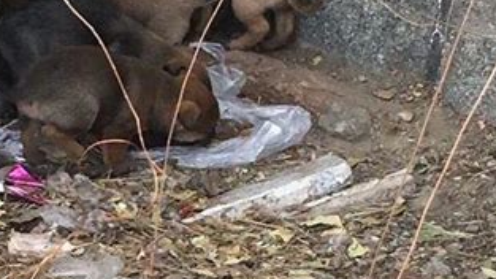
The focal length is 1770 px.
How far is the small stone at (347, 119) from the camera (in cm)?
523.0
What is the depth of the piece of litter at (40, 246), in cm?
455.5
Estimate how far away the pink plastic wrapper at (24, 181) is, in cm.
486.7
